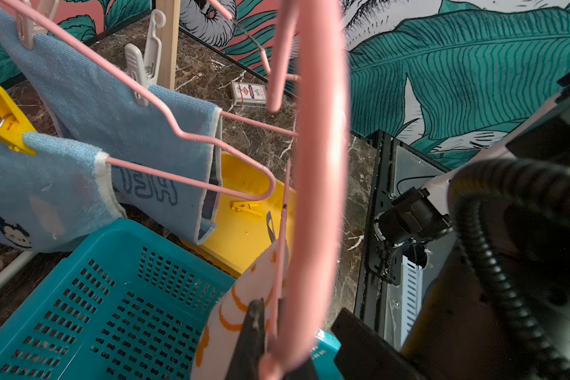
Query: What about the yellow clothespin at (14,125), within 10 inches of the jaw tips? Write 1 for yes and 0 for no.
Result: 1
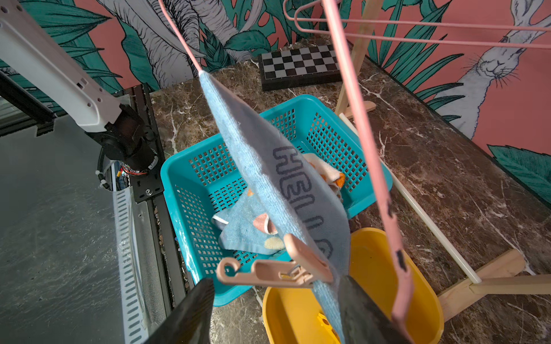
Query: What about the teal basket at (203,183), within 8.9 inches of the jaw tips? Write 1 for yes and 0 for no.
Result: 0
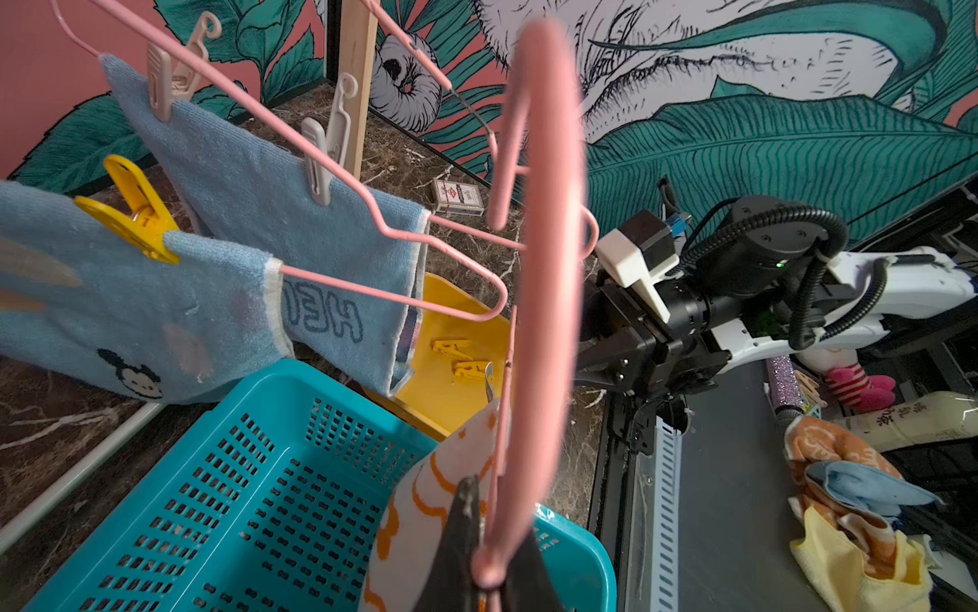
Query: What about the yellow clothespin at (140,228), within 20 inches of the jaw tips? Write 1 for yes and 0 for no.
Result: 1
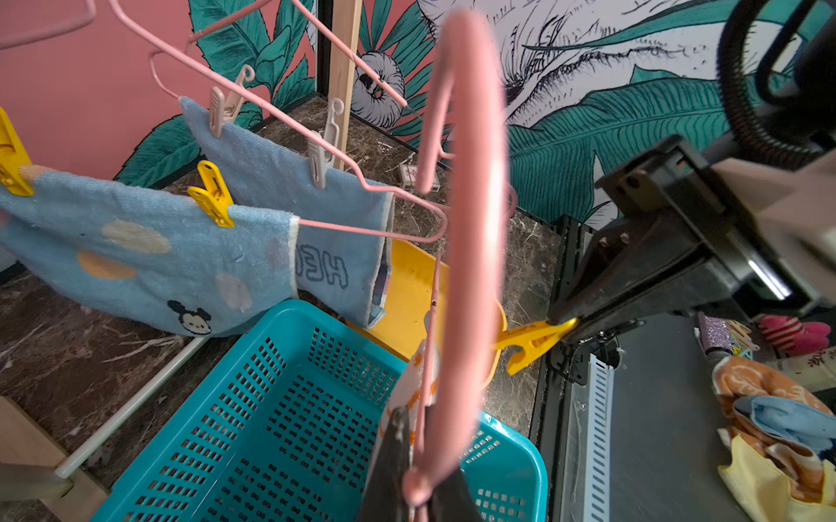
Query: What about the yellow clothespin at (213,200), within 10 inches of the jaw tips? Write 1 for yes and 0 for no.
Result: 1
